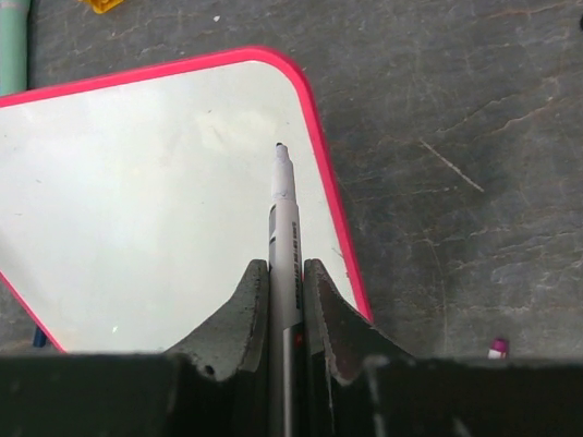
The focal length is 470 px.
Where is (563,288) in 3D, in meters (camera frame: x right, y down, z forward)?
(0.197, 0.050, 0.337)

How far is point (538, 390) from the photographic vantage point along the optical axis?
33 mm

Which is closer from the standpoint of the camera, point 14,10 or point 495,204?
point 495,204

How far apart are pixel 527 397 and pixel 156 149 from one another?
0.853ft

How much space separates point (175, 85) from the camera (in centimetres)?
23.5

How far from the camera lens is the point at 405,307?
382 mm

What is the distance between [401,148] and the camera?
0.41m

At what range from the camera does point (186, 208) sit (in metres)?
0.29

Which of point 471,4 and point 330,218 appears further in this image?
point 471,4

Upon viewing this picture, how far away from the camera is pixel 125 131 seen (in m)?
0.27

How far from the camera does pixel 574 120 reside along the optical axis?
0.35 m

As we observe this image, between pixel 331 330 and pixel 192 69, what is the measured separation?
6.92 inches

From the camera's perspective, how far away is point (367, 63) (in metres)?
0.43

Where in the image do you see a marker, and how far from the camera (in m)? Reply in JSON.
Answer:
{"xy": [283, 214], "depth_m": 0.152}

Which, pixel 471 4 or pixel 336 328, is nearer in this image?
pixel 336 328

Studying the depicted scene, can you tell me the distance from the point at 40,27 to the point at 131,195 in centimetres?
50.6

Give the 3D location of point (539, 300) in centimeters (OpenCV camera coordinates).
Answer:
(18.2, 6.0, 34.2)

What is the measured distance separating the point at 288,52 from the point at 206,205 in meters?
0.25
